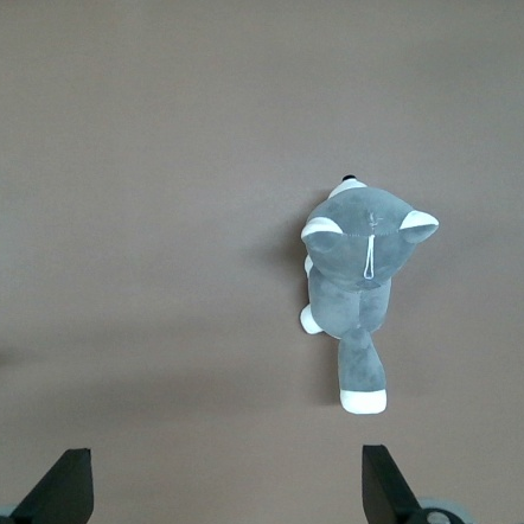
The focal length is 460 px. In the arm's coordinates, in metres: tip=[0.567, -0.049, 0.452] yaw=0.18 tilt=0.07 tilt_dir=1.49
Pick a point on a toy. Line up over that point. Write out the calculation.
Toy: at (364, 231)
Going straight down, the gripper lands at: (240, 315)
Gap right in the image: about 0.127 m
Gap up in the image: about 0.100 m
Image right, in the arm's axes = (cos(yaw), sin(yaw)) = (cos(0.18), sin(0.18)) = (0.984, 0.179)
Image up, in the arm's axes = (-sin(yaw), cos(yaw)) = (-0.179, 0.984)
Move = gap right * image right + gap up * image up = 0.127 * (0.984, 0.179) + 0.100 * (-0.179, 0.984) = (0.107, 0.121) m
New position = tip + move = (0.567, -0.049) + (0.107, 0.121) = (0.674, 0.072) m
Distance to move = sqrt(0.107^2 + 0.121^2) = 0.162 m
Lined up before the move (within 0.02 m)? 0.162 >= 0.02, so no
